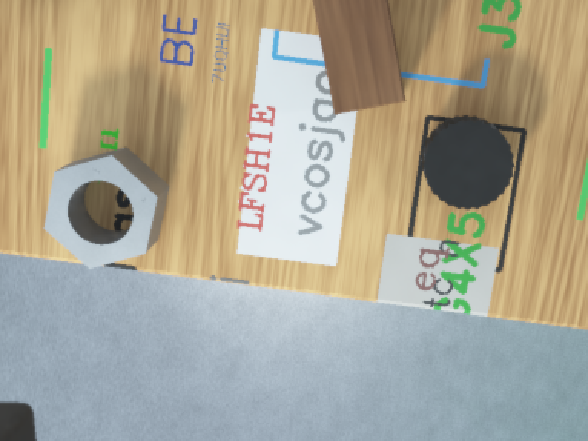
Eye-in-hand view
At what distance from the camera does point (165, 369) appear?
A: 29 centimeters
B: 125 centimeters
C: 60 centimeters
=> B
please estimate depth for the nut at pixel (79, 222)
A: 35 centimeters
B: 75 centimeters
=> A
distance from camera to the cap at pixel (467, 162)?
A: 49 centimeters
B: 33 centimeters
=> B
checking depth order, the block at pixel (356, 34) or point (171, 341) nearer the camera?
A: point (171, 341)
B: the block at pixel (356, 34)
=> B
How far off is the cap at pixel (467, 162) from the block at pixel (356, 34)?
A: 3 centimeters
B: 6 centimeters
=> B
How far from the nut at pixel (79, 222) is point (171, 341)?
A: 127 centimeters
B: 180 centimeters
C: 90 centimeters
=> C
How far is point (229, 3) from point (128, 421)?
A: 102 centimeters
B: 55 centimeters
=> A
quick check: point (376, 435) or point (229, 3) closer to cam?
A: point (229, 3)
B: point (376, 435)
=> A
